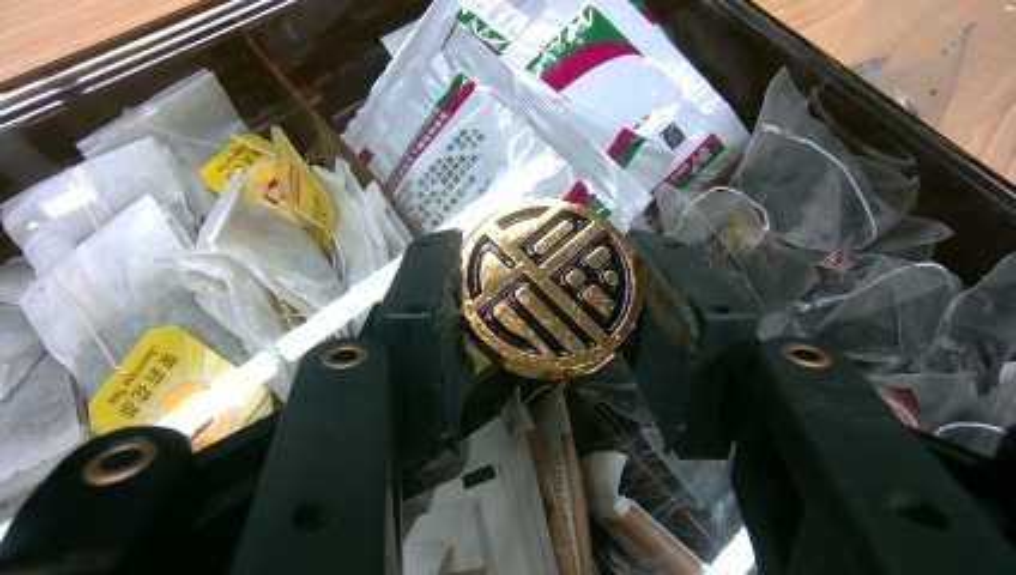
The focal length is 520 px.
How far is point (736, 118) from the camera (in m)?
0.167
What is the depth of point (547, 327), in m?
0.092
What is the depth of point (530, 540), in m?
0.102
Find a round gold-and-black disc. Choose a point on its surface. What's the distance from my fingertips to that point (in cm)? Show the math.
Where the fingertips would meet: pixel (555, 317), depth ≈ 11.2 cm
Round gold-and-black disc: pixel (552, 303), depth ≈ 9.4 cm
Ahead = object depth - fingertip depth = 9.4 - 11.2 = -1.8 cm
Right of the fingertips ≈ -0.2 cm
Down from the fingertips ≈ -0.4 cm
Total distance = √(ahead² + right² + down²) = √((-1.8)² + (-0.2)² + (-0.4)²) = 1.9 cm
